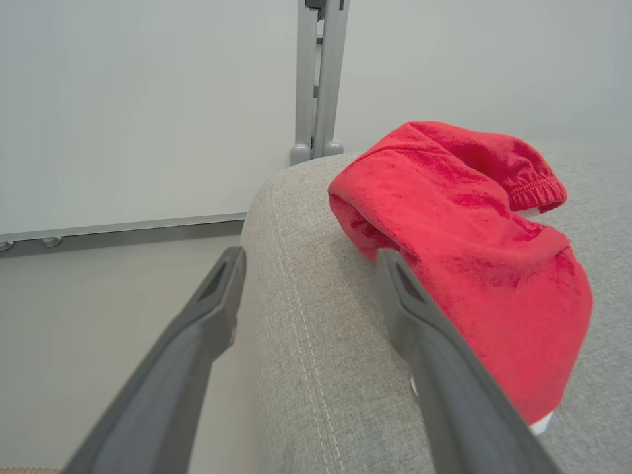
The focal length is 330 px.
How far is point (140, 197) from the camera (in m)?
0.66
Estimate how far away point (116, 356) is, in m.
0.55
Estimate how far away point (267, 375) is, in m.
0.24
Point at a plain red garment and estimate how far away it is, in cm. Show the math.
Pixel: (429, 195)
Edge pixels: (386, 137), (583, 339)
Span in the image = √((583 − 386)² + (339 − 137)²) = 282 px
True span ≈ 14.5 cm
Distance = focal length × true span / span in the image = 330 × 14.5 / 282 = 17.0 cm
